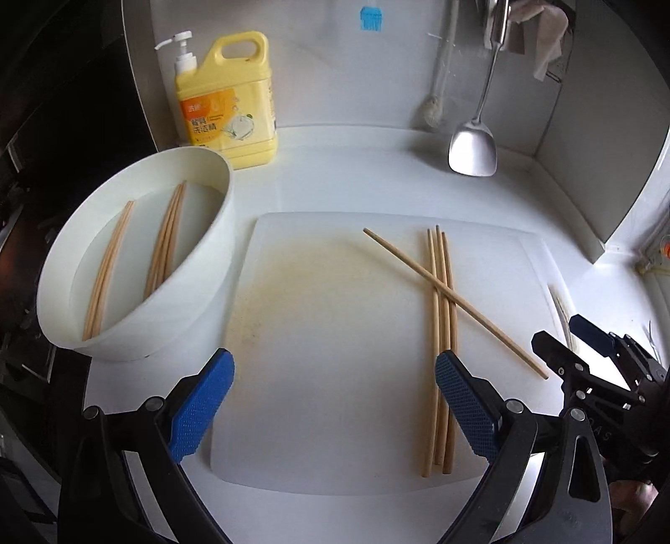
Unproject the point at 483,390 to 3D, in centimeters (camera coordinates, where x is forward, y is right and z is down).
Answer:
(7.4, 5.3, 3.9)

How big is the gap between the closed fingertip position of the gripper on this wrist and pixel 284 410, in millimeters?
82

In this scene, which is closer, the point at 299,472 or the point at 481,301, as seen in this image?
the point at 299,472

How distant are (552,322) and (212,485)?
1.205 ft

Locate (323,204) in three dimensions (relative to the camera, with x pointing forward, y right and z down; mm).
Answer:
(312, -16, -95)

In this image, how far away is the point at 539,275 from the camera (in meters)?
0.246

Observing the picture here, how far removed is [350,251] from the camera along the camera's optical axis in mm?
254

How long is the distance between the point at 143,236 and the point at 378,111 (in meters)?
0.410

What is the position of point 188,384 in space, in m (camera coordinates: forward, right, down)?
(0.076, -0.053, 0.038)

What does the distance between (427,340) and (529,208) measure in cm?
34.7

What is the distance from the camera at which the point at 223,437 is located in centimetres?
15.5

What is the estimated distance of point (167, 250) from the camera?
235 millimetres

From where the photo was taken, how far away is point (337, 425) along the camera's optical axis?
0.164 m

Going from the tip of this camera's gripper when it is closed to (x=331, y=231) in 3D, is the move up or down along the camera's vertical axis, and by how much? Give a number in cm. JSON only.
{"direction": "up", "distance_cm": 8.6}

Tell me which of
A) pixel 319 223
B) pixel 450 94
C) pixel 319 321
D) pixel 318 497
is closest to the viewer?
pixel 318 497

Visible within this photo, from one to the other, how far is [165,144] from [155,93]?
10.0cm

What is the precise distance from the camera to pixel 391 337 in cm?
20.4

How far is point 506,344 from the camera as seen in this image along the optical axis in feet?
0.643

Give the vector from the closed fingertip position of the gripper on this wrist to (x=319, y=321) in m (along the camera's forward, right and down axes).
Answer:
(0.081, -0.013, 0.000)

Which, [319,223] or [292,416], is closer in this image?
[292,416]

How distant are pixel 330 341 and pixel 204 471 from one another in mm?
156

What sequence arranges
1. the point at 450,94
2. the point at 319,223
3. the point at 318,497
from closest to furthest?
the point at 318,497, the point at 319,223, the point at 450,94

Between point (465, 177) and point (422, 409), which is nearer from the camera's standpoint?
point (422, 409)

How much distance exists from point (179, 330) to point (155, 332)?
2.9 cm

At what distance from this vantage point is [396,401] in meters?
0.174

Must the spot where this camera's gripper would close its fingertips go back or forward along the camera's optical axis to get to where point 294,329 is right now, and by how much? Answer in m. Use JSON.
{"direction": "forward", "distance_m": 0.076}

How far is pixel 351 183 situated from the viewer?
1.114ft
